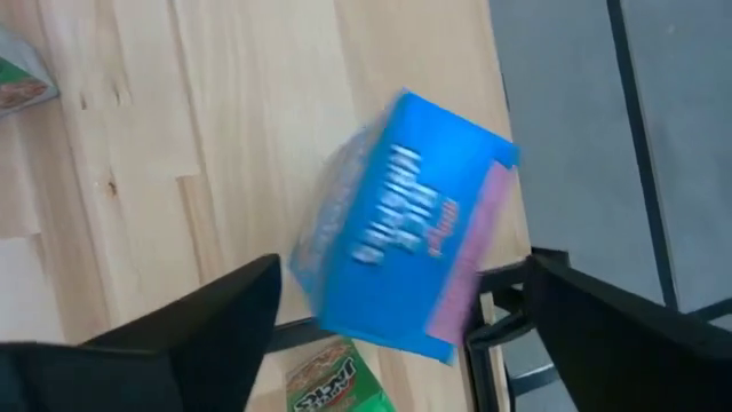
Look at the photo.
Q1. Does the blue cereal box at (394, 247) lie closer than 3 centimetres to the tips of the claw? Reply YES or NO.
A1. YES

